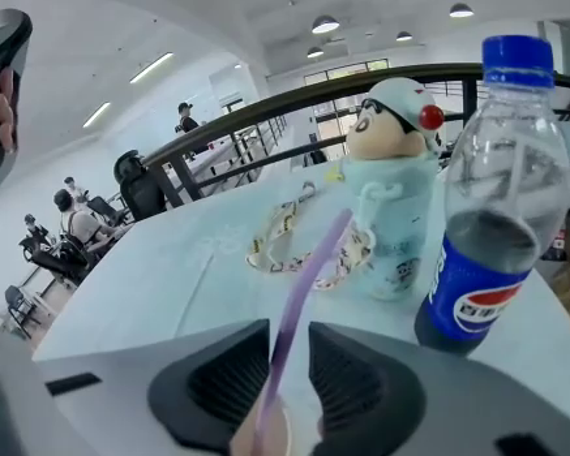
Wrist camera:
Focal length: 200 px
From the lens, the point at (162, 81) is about 152 inches away.
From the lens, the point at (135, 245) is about 26 inches away.
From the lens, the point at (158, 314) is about 14 inches away.
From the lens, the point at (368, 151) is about 5 inches away.
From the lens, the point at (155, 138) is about 183 inches away.
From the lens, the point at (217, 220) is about 23 inches away.
